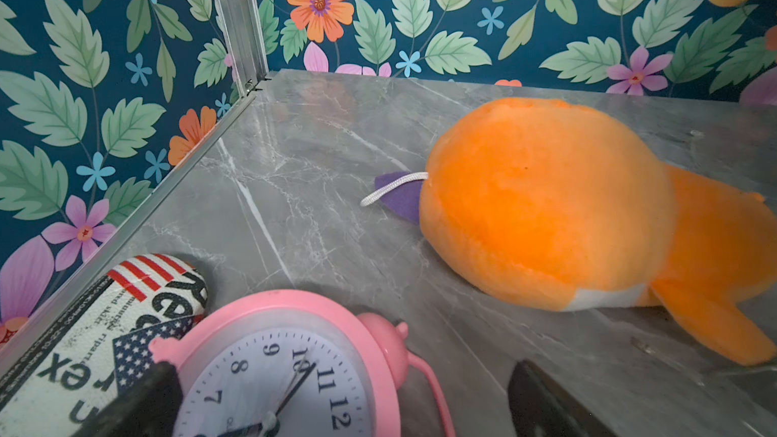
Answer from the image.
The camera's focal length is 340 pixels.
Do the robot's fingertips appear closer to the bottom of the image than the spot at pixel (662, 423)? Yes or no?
No.
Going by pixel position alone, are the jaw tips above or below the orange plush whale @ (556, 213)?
The jaw tips appear below the orange plush whale @ (556, 213) in the photo.
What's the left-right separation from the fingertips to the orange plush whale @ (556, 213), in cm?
About 8.9 cm to the right.
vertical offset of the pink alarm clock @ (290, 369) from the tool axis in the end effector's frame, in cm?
Move 5.1 cm down.
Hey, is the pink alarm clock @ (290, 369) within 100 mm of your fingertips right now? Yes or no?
Yes.
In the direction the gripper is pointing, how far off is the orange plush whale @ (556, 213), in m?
0.063 m more.
